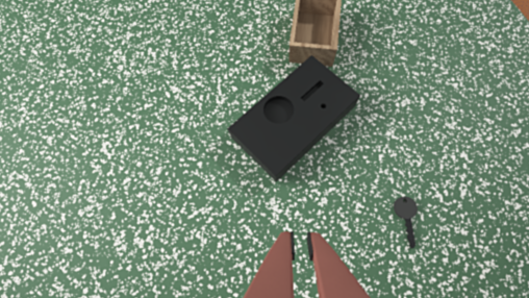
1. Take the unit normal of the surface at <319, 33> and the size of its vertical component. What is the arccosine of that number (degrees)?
0 deg
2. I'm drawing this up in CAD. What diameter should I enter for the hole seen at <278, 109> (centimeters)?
2.9 cm
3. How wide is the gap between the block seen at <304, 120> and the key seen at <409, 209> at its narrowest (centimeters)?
9.1 cm
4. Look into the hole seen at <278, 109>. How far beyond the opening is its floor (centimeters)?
0.7 cm
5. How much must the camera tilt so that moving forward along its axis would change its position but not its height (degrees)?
70 deg
